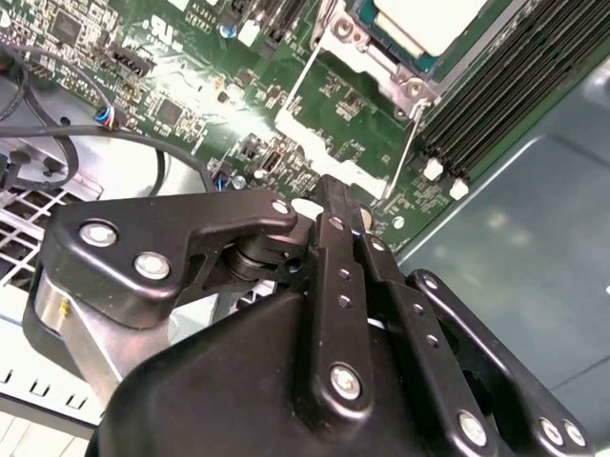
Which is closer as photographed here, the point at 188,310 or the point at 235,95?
the point at 188,310

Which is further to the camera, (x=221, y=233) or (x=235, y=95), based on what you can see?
(x=235, y=95)

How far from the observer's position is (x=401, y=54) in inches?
7.14

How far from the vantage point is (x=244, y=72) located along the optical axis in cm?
19.1

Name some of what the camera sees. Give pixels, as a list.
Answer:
- thin wire lever (404, 155)

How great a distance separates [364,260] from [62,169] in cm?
21.1

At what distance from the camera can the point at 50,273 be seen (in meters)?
0.068

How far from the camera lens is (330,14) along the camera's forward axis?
0.173m

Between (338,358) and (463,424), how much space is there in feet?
0.080

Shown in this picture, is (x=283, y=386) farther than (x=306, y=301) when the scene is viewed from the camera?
No

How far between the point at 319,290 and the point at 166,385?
3.9 centimetres

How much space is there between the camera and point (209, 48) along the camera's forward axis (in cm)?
18.5

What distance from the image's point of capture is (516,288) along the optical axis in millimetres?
263

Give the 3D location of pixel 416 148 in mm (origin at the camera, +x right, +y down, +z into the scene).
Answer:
(63, -44, 211)

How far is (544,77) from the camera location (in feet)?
0.623

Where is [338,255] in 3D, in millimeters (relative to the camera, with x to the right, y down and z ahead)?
(10, 8, 102)

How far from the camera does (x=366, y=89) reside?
19.5 cm
